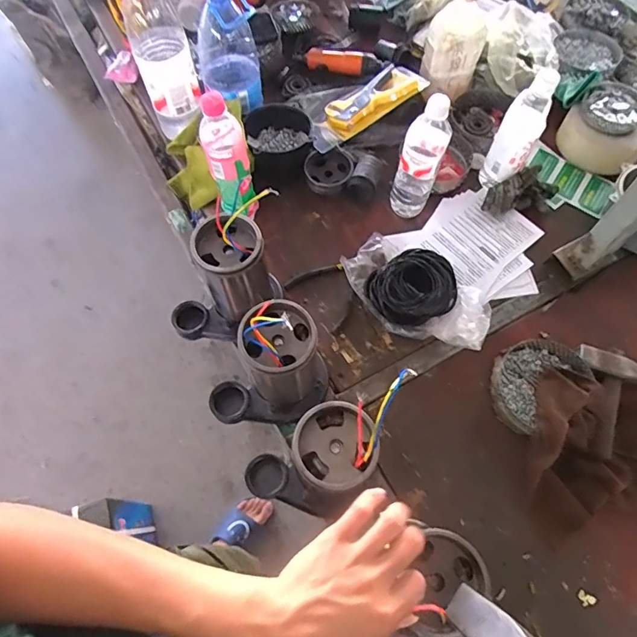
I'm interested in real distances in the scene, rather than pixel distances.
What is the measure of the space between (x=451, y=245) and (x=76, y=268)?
1442 mm

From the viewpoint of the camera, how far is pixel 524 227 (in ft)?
2.65

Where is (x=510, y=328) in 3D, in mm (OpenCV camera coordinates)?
(307, 16, 737)

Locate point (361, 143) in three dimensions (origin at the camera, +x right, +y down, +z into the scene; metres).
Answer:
(0.082, -0.336, 0.883)

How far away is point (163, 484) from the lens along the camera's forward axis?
1.34 m

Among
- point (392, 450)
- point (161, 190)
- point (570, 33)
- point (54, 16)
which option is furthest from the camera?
point (54, 16)

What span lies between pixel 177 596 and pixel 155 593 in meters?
0.02

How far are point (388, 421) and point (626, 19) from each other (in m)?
1.03

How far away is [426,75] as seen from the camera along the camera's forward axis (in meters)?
0.91

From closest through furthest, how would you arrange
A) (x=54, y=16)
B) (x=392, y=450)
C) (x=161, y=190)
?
(x=392, y=450) → (x=161, y=190) → (x=54, y=16)

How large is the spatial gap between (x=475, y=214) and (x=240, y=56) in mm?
501

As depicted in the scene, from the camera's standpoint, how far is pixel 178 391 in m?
1.55

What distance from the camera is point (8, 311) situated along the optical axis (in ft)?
5.56

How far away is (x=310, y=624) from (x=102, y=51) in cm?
198.6

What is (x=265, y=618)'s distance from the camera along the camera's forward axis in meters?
0.34

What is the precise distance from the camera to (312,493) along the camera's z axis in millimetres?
600

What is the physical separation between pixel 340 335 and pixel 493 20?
67.9cm

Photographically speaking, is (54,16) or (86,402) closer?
(86,402)

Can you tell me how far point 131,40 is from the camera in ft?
2.46

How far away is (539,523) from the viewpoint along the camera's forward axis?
2.056 feet

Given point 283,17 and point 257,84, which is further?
point 283,17

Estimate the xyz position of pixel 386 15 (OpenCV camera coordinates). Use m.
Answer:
(0.155, -0.684, 1.037)

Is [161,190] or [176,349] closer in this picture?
[161,190]
